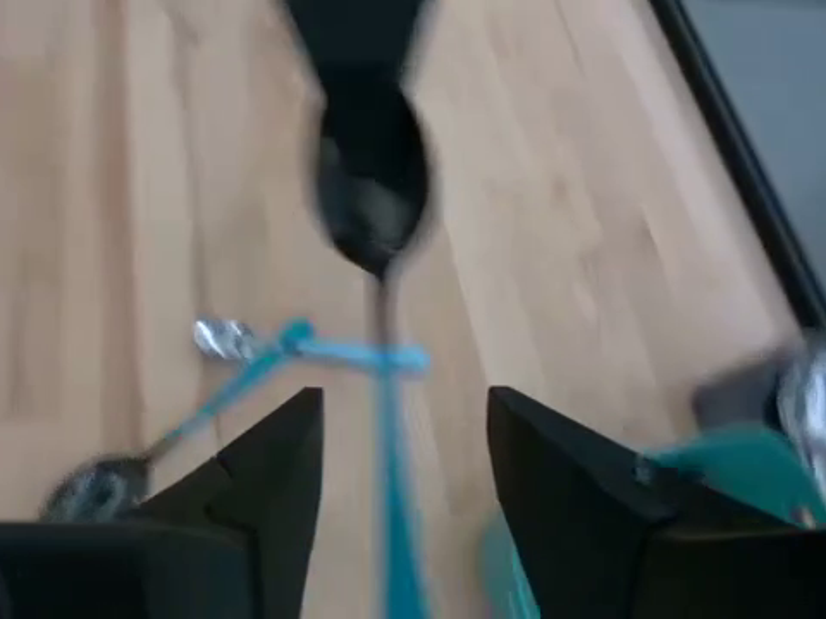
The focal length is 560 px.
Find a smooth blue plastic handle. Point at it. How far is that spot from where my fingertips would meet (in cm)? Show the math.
Where the fingertips would meet: pixel (404, 408), depth ≈ 10.9 cm
Smooth blue plastic handle: pixel (276, 353), depth ≈ 38.0 cm
Ahead = object depth - fingertip depth = 38.0 - 10.9 = 27.1 cm
Right of the fingertips ≈ -6.0 cm
Down from the fingertips ≈ 0.9 cm
Total distance = √(ahead² + right² + down²) = √(27.1² + (-6.0)² + 0.9²) = 27.8 cm
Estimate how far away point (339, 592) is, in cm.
33.4
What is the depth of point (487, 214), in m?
0.457
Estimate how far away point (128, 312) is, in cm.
37.3
